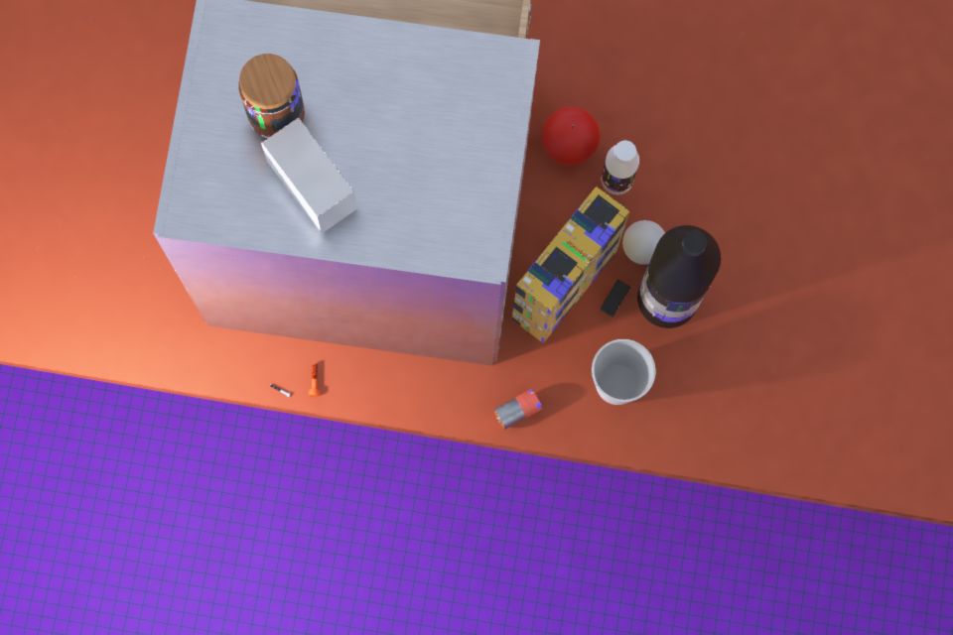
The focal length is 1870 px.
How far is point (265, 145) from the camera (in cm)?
215.1
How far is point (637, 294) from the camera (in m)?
2.684
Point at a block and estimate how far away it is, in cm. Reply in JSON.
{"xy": [614, 298], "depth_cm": 267.2}
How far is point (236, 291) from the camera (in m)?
2.423
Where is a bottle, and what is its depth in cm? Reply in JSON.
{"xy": [620, 168], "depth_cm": 261.6}
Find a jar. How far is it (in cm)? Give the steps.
Position in the image: (270, 93)
Endpoints: (258, 55), (282, 127)
Apparent size = √((282 − 258)² + (127 − 55)²) = 76 px
Real size ≈ 9.1 cm
Depth = focal length × real size / apparent size = 1870 × 9.1 / 76 = 223.9 cm
